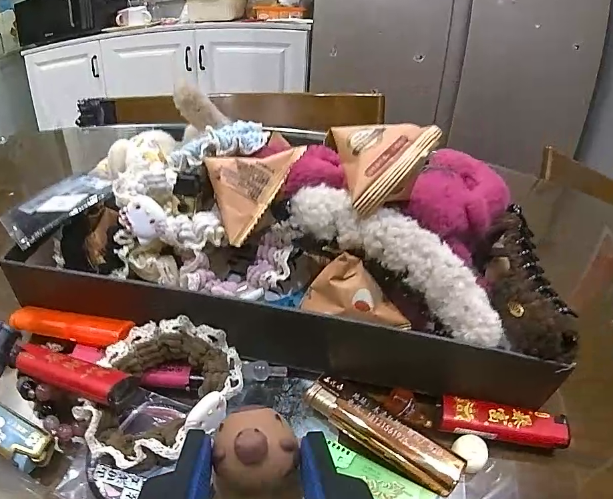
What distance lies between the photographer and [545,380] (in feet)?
0.549

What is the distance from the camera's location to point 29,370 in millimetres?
154

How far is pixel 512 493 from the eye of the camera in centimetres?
15.2

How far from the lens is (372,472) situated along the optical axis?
0.146 m

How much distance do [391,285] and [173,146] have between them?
18.8 centimetres

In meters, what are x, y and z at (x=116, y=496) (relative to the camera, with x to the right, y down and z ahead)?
(-0.074, 0.095, 0.127)

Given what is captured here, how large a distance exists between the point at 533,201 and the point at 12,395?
499mm

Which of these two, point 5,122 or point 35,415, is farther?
point 5,122

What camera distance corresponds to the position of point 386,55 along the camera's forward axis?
3.628 feet

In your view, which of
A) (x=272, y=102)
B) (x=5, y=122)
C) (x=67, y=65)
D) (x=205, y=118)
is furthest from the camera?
(x=5, y=122)

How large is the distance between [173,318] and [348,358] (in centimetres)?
8.5

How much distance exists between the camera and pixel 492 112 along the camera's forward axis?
1.140 meters

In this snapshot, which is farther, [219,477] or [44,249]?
[44,249]

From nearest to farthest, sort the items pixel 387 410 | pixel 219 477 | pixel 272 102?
pixel 219 477
pixel 387 410
pixel 272 102

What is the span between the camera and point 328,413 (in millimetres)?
172

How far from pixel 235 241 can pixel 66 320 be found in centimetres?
10.1

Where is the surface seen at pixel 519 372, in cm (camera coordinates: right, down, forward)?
(10.2, 5.2, 16.7)

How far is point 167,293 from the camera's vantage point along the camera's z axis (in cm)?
17.9

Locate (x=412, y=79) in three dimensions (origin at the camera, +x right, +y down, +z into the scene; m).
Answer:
(0.323, -0.518, 1.134)

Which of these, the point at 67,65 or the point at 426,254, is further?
the point at 67,65

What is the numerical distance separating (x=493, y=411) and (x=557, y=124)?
129.0cm

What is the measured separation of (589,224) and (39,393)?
1.746 feet

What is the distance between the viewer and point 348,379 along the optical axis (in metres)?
0.188
